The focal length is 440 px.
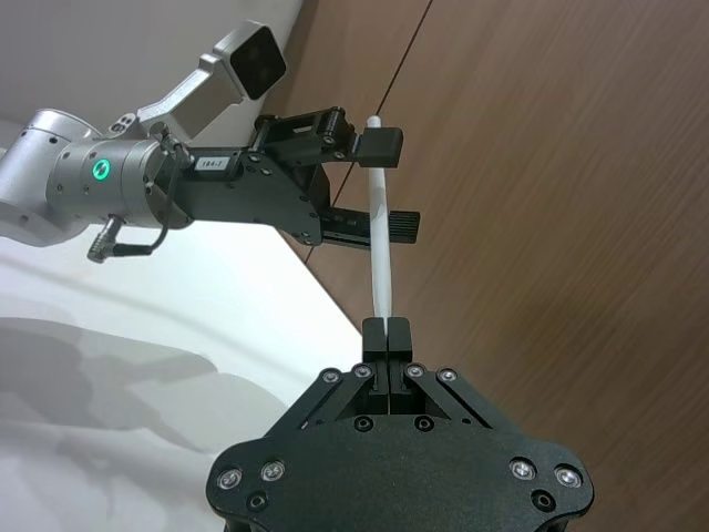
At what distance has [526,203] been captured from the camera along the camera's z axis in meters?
0.569

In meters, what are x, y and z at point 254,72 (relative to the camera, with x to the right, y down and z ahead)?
(-0.078, -0.147, 0.330)

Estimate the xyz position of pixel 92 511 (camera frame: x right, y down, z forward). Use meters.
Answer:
(-0.181, 0.169, 0.296)

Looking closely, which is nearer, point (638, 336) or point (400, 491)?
point (400, 491)

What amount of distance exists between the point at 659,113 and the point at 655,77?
4.4cm

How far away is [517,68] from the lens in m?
0.609

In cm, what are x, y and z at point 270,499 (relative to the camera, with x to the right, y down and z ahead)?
(-2.0, 5.4, 10.1)

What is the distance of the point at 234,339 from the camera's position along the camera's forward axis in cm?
52.8

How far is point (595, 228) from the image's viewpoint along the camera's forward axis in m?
0.495

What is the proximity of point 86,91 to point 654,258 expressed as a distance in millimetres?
1230

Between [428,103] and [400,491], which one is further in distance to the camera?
[428,103]

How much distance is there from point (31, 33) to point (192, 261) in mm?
758

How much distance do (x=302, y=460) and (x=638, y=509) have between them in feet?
1.488

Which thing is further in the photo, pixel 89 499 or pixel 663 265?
pixel 663 265

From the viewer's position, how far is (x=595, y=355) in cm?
47.1

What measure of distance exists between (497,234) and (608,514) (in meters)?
0.340

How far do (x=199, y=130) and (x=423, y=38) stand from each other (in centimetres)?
60.0

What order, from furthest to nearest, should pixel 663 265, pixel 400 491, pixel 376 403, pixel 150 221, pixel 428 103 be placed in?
pixel 428 103 → pixel 663 265 → pixel 150 221 → pixel 376 403 → pixel 400 491

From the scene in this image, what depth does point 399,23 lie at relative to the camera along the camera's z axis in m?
0.852

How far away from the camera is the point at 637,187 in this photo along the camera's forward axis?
46.7cm

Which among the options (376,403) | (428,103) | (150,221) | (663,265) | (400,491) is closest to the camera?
(400,491)

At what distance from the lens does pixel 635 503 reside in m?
0.416

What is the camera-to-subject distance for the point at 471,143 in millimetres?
657
